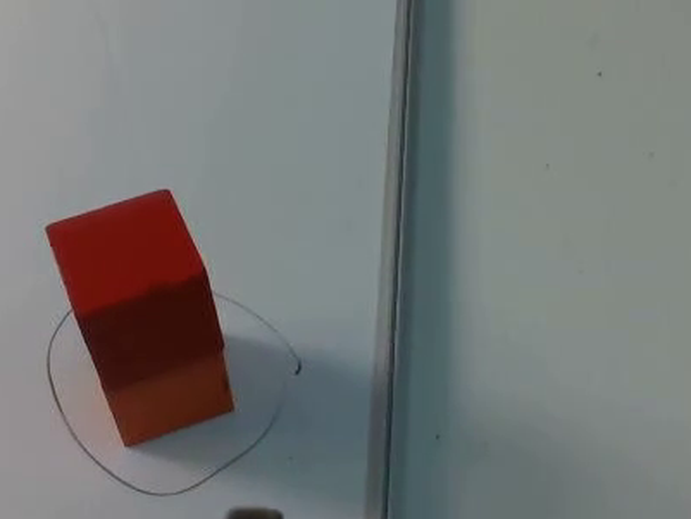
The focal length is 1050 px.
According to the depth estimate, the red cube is 39.0 cm from the camera.
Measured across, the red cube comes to 4.9 cm.
